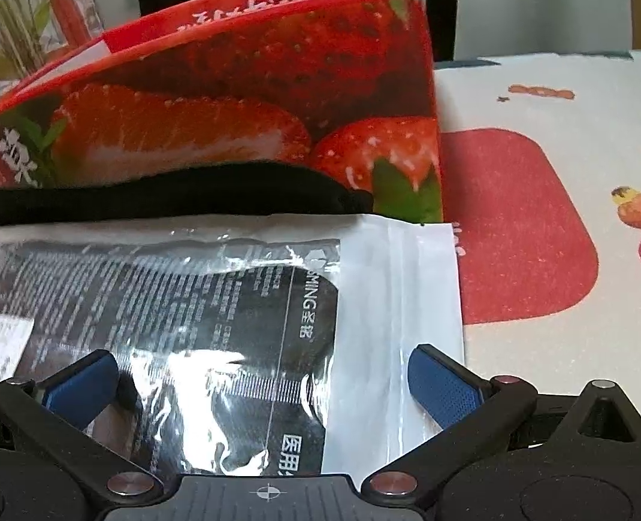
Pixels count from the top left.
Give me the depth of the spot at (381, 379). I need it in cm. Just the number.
14.4
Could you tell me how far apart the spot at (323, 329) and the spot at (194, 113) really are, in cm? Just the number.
12.5
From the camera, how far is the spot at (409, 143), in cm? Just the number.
20.1
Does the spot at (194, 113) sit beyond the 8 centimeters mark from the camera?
Yes.
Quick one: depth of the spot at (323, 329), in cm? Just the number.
15.3
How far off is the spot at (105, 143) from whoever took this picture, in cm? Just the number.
22.1
